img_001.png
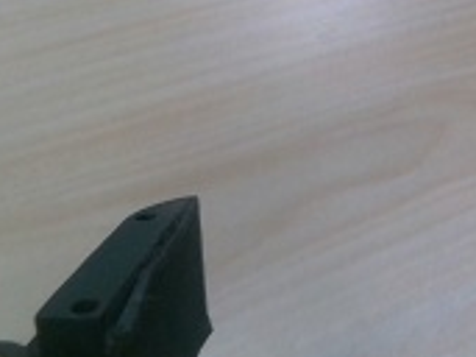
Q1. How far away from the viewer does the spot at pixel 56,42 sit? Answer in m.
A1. 0.210 metres

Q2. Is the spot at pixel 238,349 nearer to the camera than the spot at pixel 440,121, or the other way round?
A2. the spot at pixel 238,349

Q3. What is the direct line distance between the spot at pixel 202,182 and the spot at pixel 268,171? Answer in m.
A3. 0.019 metres

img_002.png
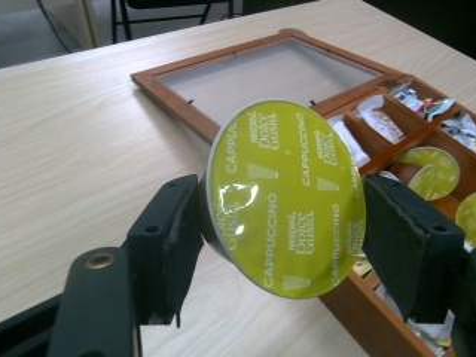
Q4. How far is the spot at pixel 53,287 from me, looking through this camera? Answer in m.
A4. 0.225 metres

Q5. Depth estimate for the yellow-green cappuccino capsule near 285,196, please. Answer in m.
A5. 0.090 metres

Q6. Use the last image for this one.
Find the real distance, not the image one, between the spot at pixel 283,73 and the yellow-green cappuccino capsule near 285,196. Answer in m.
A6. 0.362 metres

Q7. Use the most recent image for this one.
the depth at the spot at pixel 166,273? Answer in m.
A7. 0.071 metres

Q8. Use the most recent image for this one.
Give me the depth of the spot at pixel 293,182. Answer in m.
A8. 0.092 metres

